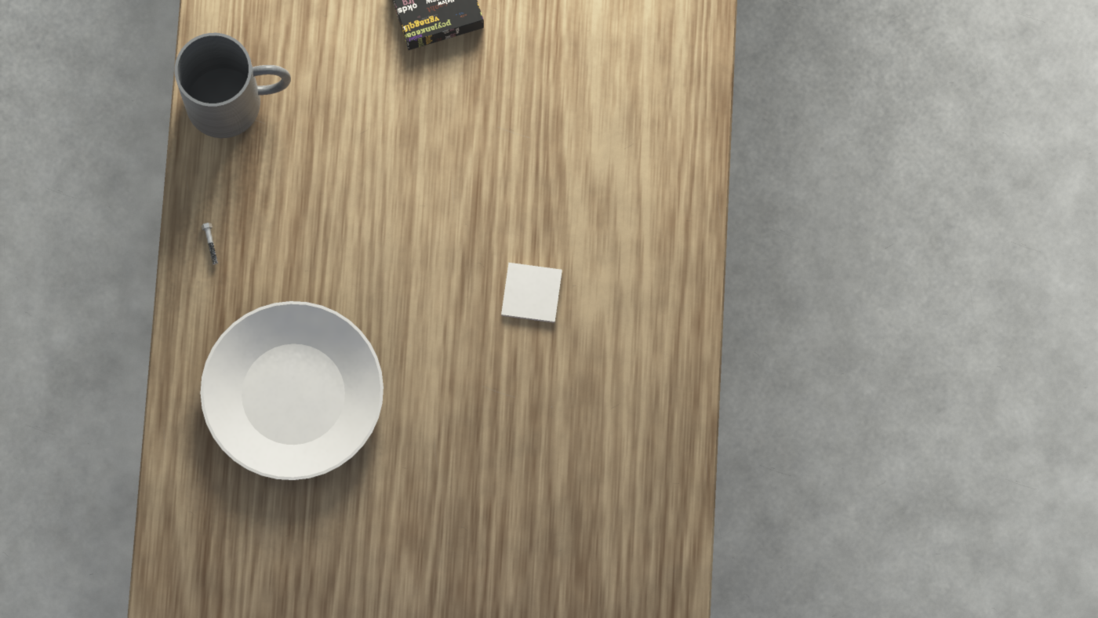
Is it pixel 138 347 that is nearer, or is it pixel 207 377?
pixel 207 377

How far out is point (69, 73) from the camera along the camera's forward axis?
13.793ft

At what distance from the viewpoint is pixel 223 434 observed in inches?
132.24

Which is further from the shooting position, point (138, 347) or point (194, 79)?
point (138, 347)

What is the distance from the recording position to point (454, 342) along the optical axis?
340.4 centimetres

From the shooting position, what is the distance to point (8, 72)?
4.204 metres

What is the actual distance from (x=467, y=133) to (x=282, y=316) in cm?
27.8

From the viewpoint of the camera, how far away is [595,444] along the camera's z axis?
133.07 inches

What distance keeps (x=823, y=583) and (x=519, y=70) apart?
2.993ft

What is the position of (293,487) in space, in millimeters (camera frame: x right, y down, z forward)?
(-262, 183, 3367)

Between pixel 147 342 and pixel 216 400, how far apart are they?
0.772 meters

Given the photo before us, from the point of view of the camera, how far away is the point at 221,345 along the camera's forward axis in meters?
3.377

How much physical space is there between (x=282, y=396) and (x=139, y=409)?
2.484 feet

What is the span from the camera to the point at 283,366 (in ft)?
11.129

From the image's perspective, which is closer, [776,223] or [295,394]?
[295,394]

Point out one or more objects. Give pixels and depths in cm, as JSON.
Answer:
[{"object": "bolt", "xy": [210, 241], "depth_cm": 341.9}, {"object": "plate", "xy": [292, 390], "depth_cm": 338.6}]

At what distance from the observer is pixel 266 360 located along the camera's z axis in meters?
3.393

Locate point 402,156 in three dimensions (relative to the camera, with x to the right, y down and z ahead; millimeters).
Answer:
(-154, -160, 3450)
